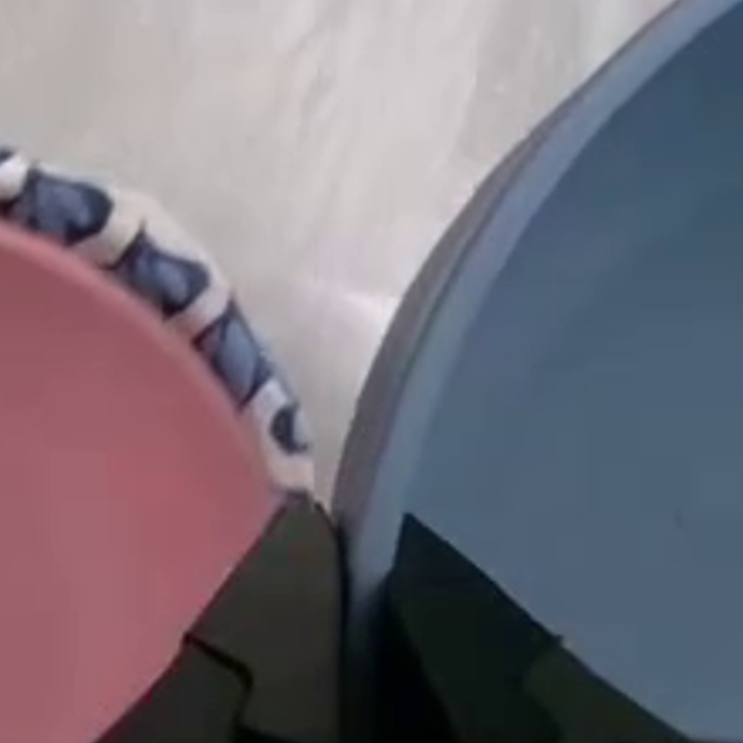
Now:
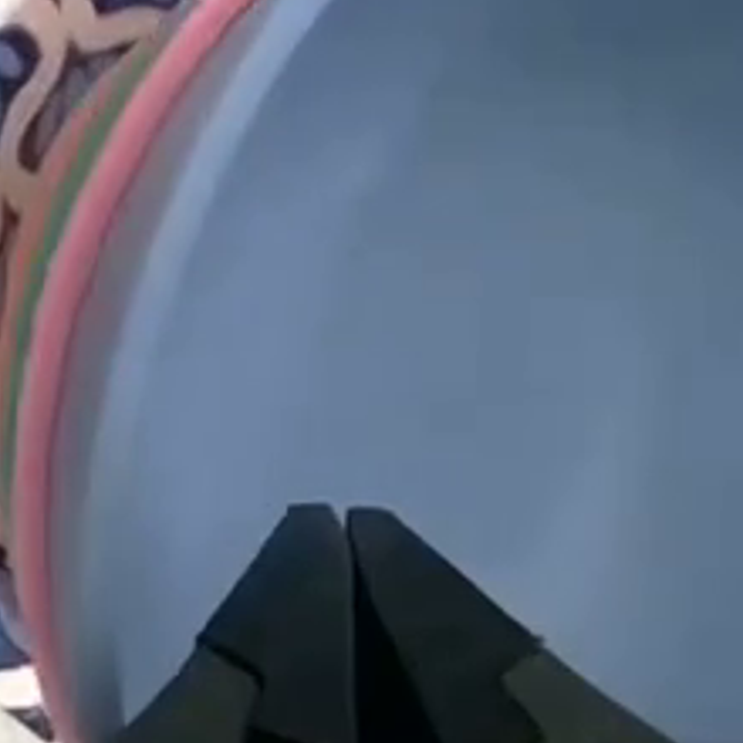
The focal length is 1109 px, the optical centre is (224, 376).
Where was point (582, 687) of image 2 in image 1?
on the gripper
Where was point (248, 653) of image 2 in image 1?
on the gripper
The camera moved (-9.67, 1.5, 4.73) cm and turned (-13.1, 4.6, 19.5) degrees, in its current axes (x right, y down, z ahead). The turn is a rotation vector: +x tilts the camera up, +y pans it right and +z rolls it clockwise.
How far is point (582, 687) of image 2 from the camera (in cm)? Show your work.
Same point in image 1: it moves with the camera, so can't triangulate
Estimated depth: about 6.9 cm
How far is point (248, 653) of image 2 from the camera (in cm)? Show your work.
Same point in image 1: it moves with the camera, so can't triangulate
Estimated depth: about 7.4 cm
